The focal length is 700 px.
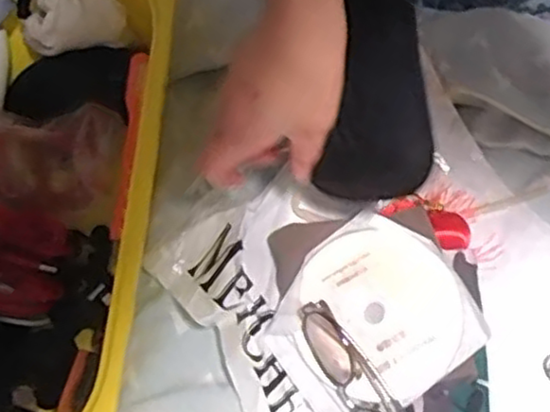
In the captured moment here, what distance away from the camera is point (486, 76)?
0.56 m

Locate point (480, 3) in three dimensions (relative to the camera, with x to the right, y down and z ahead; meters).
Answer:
(0.187, -0.185, 0.639)

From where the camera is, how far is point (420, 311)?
503mm

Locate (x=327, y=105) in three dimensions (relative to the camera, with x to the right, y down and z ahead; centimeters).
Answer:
(3.1, -6.1, 42.3)

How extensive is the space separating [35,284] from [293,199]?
0.20 m

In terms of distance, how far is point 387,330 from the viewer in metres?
0.50

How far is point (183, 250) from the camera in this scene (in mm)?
522

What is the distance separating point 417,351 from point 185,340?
0.548 ft

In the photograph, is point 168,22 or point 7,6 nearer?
point 168,22

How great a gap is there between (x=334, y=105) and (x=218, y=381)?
0.22 meters

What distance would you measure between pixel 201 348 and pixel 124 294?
96mm

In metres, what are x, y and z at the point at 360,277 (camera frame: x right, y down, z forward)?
(0.062, 0.052, 0.511)

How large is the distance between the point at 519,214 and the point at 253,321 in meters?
0.23

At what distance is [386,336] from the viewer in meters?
0.50

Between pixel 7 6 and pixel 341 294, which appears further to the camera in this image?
pixel 7 6

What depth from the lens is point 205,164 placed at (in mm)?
448

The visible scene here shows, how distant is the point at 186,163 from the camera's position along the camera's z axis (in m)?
0.55

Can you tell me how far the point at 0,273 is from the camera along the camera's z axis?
1.627 ft

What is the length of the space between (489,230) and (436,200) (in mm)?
48

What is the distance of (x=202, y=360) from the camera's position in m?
0.51

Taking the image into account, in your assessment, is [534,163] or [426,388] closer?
[426,388]
